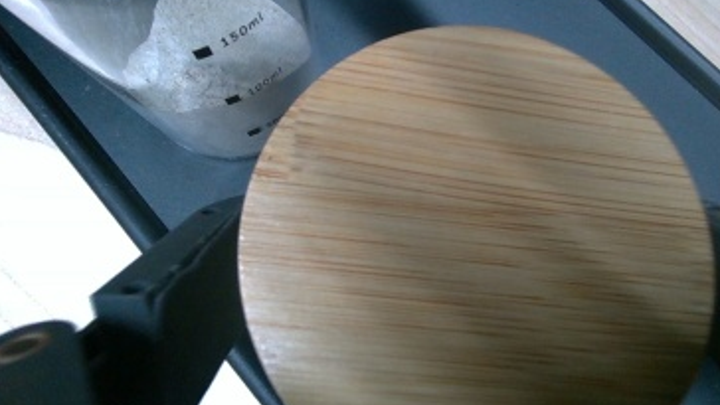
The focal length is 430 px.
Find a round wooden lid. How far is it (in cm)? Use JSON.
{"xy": [475, 261], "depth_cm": 6.0}
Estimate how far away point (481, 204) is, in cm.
6.2
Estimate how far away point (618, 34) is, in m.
0.176
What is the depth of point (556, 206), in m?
0.063
